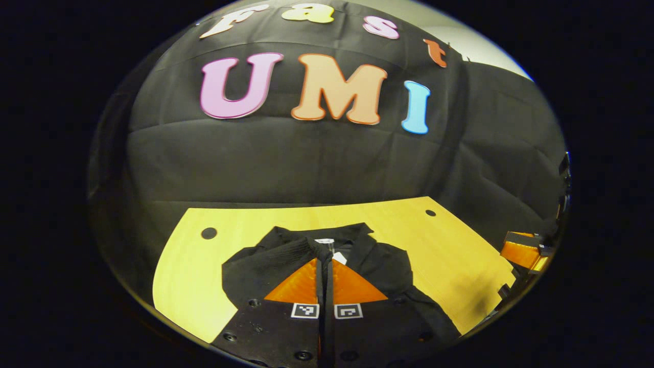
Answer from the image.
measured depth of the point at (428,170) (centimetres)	72.3
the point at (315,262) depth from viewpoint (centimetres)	12.5
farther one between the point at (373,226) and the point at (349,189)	point at (349,189)
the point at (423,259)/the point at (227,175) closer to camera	point at (423,259)
